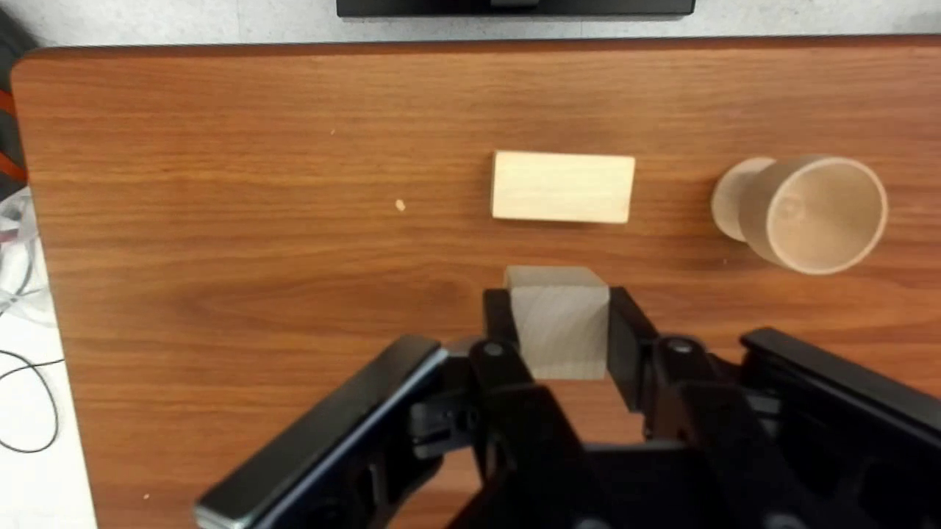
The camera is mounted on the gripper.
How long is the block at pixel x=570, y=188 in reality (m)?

0.06

